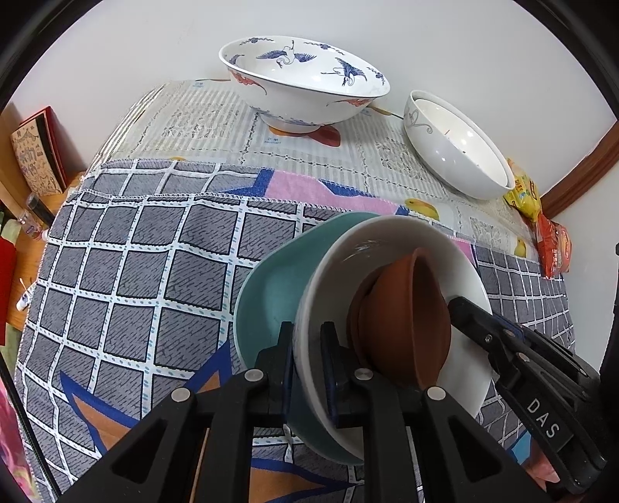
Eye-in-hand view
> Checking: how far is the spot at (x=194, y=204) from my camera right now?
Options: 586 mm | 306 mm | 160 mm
160 mm
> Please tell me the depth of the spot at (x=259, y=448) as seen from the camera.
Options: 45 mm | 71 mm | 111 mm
111 mm
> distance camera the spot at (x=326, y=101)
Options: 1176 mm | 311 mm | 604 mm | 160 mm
160 mm
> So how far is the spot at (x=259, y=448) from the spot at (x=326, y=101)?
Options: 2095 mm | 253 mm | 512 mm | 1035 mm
253 mm
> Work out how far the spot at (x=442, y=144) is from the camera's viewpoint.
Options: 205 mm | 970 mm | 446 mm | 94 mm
205 mm
